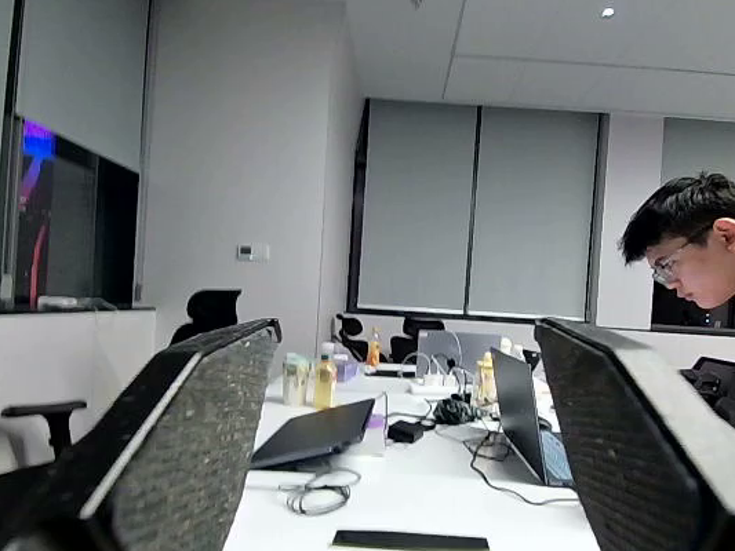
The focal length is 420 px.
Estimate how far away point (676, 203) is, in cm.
86.4
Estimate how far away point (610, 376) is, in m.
0.07
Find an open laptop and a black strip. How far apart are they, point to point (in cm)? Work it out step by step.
Open laptop: at (527, 415), depth ≈ 85.3 cm
Black strip: at (410, 544), depth ≈ 57.9 cm
Gap across the image ≈ 27.0 cm
Depth gap = 85.3 − 57.9 = 27.4 cm
Total distance = √(gap across the image² + depth gap²) = √(27.0² + 27.4²) = 38.5 cm
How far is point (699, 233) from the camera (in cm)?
85.3
